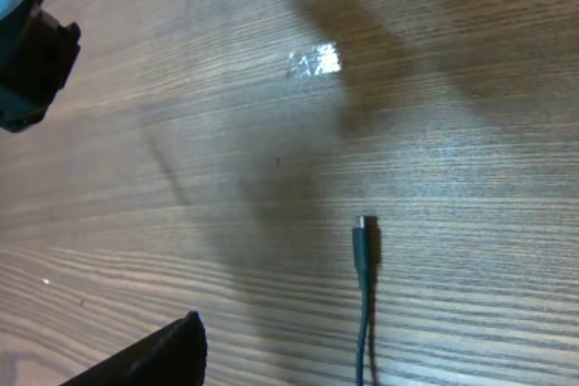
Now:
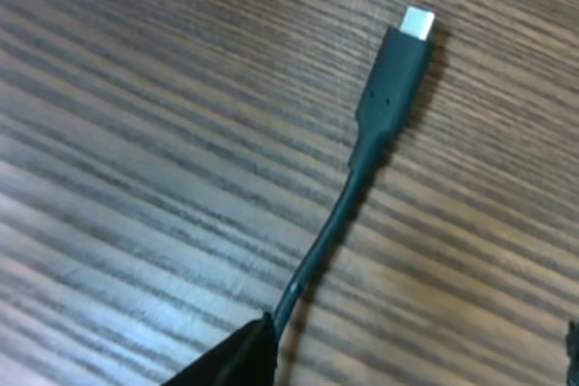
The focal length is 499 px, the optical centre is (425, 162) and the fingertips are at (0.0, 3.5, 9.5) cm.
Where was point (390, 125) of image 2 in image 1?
[365, 265]
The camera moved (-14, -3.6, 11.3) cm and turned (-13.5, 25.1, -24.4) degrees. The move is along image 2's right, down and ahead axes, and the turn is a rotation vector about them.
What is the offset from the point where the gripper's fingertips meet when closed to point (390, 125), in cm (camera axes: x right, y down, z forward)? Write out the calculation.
Same point in image 1: (365, 265)
Lens distortion: small
Without the rotation = (365, 265) rotated by (13.5, -25.1, 24.4) degrees = (103, 64)
Parallax in x = 103 − 390 = -287 px
Pixels from centre = 103 − 425 = -322 px
Depth = (focal length × move right − pixels from centre × move ahead) / parallax = (499 × (-14) − (-322) × 11.3) / (-287) = (-6986 − (-3638.6)) / (-287) = -3347.4 / (-287) = 11.7 cm
Right of the camera = (x − centre x) × depth / focal length = (390 − 425) × 11.7 / 499 = -0.8 cm
Down from the camera = (y − centre y) × depth / focal length = (125 − 162) × 11.7 / 499 = -0.9 cm
From the fingertips = (right, down, depth) − fingertips = (-0.8, -0.9, 11.7) − (0.0, 3.5, 9.5) = (-0.8, -4.4, 2.2) cm
Would closing now pinch that exact spot? no
